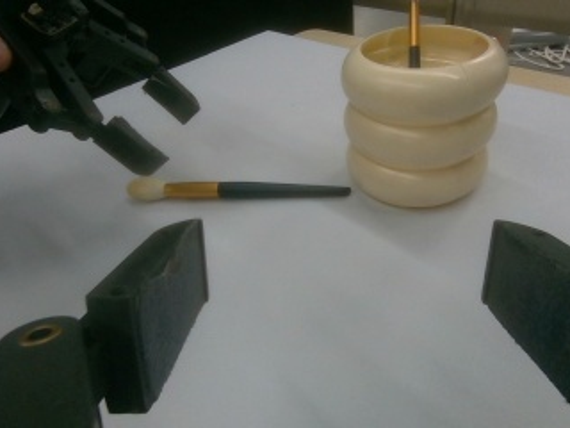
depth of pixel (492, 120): 0.237 m
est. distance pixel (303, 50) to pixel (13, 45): 0.393 m
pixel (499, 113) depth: 0.354 m
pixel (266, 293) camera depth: 0.238 m
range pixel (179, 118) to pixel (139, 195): 0.070 m
